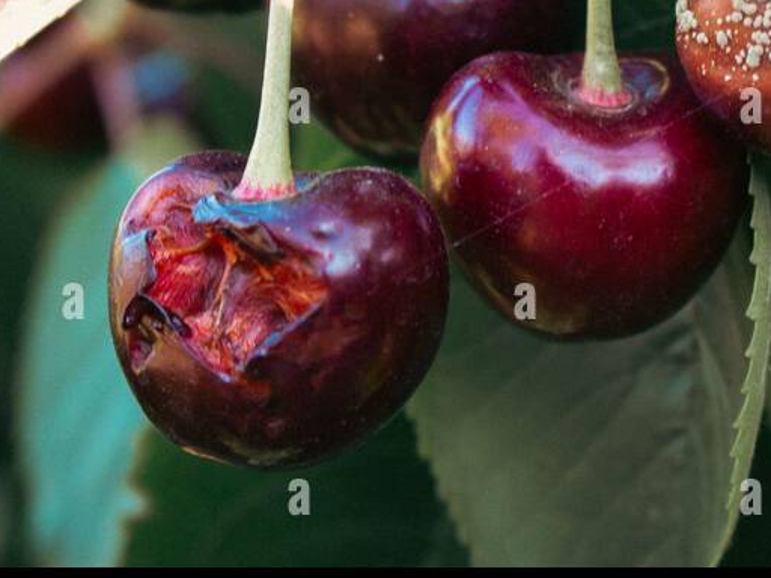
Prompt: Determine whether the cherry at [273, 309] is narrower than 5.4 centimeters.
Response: Yes.

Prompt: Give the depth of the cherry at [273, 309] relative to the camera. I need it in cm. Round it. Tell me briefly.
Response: Along the camera's viewing axis, the cherry at [273, 309] is 20 centimeters out.

